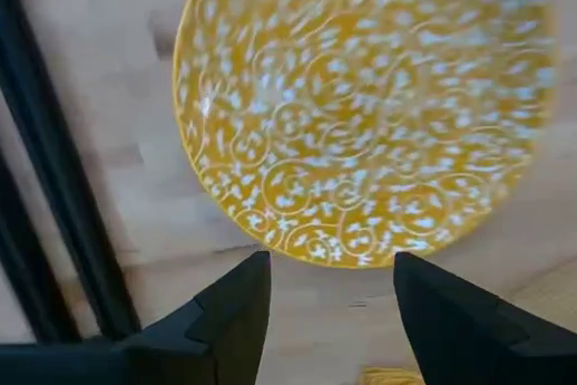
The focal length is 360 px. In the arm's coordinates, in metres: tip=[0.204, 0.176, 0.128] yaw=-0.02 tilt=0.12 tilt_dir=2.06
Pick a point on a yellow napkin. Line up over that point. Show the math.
Yellow napkin: at (388, 384)
Where the gripper would land: (325, 183)
Offset right in the picture ≈ 0.052 m
Offset up in the picture ≈ -0.159 m
Picture right, in the arm's axes = (cos(yaw), sin(yaw)) = (cos(-0.02), sin(-0.02)) = (1.000, -0.020)
Picture up, in the arm's axes = (-sin(yaw), cos(yaw)) = (0.020, 1.000)
Move = offset right × picture right + offset up × picture up = 0.052 × (1.000, -0.020) + (-0.159) × (0.020, 1.000) = (0.049, -0.160) m
New position = tip + move = (0.204, 0.176) + (0.049, -0.160) = (0.253, 0.016) m
Length of the move = √(0.049² + (-0.160)²) = 0.167 m
Already lined up (within 0.02 m)? 0.167 ≥ 0.02, so no
